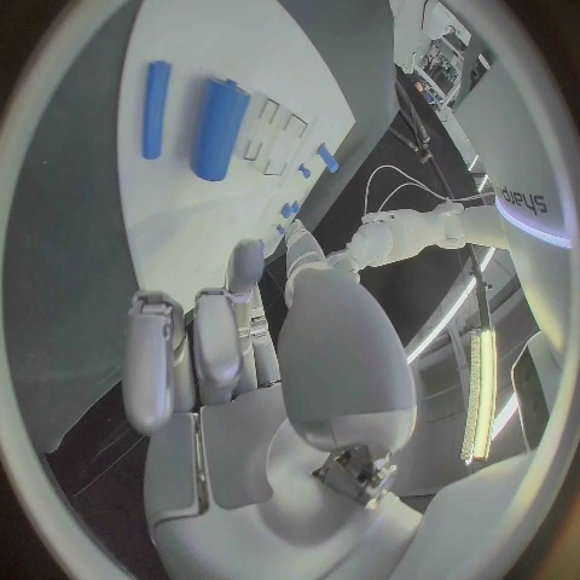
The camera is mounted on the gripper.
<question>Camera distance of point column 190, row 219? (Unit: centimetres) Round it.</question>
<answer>The depth of point column 190, row 219 is 16cm.</answer>
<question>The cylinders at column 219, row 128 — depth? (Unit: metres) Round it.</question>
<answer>From the viewpoint of this photo, the cylinders at column 219, row 128 is 0.09m away.</answer>
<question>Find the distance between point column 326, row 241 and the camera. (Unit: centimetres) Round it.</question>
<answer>The camera sees point column 326, row 241 at a depth of 80cm.</answer>
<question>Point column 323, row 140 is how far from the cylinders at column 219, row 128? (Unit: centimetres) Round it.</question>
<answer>The distance of the cylinders at column 219, row 128 from point column 323, row 140 is about 23cm.</answer>
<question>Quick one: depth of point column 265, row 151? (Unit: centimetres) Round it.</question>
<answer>Relative to the camera, point column 265, row 151 sits at a depth of 15cm.</answer>
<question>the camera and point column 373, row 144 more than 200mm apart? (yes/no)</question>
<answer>Yes.</answer>
